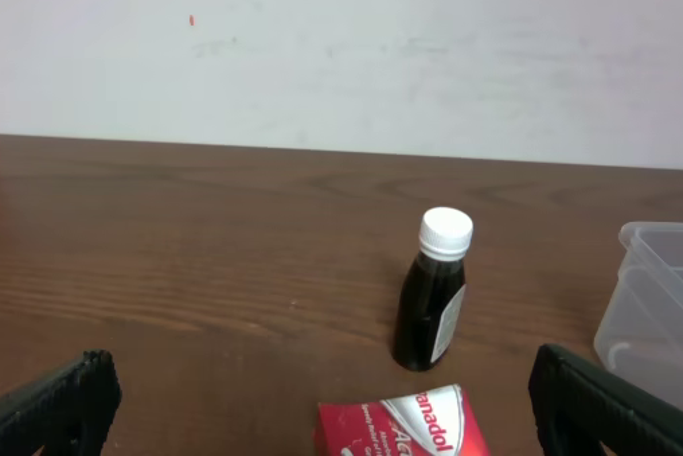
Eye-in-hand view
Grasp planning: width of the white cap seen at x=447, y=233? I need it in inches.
About 1.1 inches.
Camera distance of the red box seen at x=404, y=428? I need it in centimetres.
It's about 22.7 centimetres away.
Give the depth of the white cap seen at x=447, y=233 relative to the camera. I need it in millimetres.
Roughly 253 millimetres.
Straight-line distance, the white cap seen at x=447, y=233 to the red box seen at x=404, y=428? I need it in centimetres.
Just about 10.8 centimetres.
